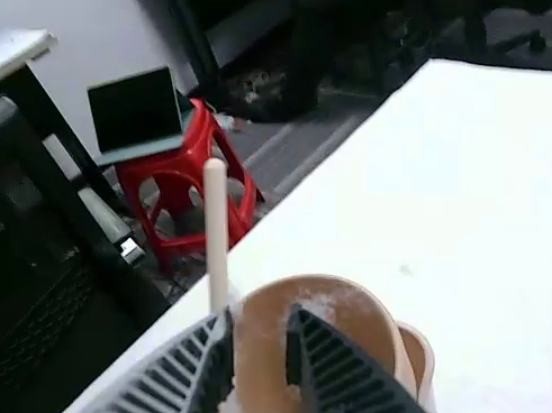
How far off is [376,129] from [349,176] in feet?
0.218

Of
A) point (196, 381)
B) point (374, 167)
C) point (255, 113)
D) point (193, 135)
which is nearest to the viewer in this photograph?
point (196, 381)

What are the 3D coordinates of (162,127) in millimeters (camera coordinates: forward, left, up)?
(1013, 227, 158)

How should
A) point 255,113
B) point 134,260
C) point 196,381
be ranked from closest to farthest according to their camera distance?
point 196,381
point 134,260
point 255,113

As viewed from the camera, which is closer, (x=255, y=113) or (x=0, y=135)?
(x=0, y=135)

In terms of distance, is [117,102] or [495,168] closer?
[495,168]

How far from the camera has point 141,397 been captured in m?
0.092

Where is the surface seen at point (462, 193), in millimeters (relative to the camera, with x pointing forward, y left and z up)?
(425, -152, 10)

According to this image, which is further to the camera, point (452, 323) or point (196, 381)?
point (452, 323)

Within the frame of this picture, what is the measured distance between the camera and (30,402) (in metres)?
0.587

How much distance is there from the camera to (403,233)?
413 millimetres

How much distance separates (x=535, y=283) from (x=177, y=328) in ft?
0.880

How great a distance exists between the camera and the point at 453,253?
1.278 feet

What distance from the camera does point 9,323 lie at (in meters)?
0.539

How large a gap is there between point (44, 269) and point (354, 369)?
1.725 feet

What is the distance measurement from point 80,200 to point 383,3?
3.217 ft

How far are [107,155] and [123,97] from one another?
0.122 metres

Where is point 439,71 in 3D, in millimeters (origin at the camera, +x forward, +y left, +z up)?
(543, -168, 140)

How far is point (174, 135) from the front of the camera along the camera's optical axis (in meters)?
1.009

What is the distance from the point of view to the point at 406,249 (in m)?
0.402

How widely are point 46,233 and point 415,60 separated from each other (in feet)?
3.691

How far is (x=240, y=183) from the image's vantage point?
47.43 inches

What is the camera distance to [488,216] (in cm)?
40.5
